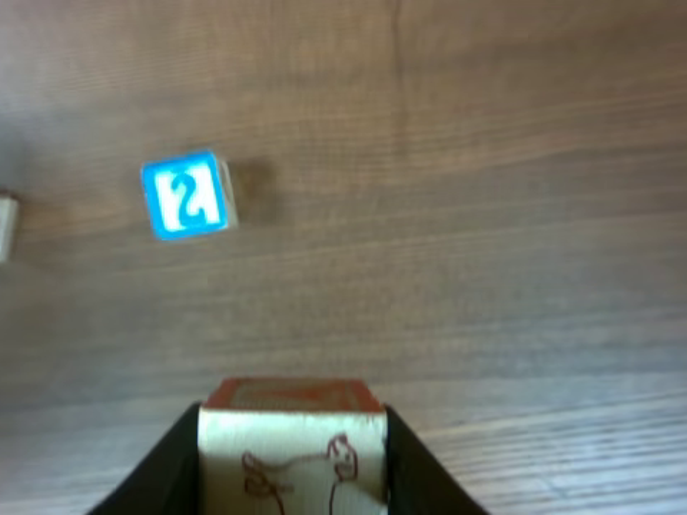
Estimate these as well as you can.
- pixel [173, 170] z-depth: 175mm.
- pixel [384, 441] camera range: 78mm.
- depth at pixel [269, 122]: 205mm.
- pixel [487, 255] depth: 218mm.
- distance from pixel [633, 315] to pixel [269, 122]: 188mm.
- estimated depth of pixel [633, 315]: 226mm.
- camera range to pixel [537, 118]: 214mm.
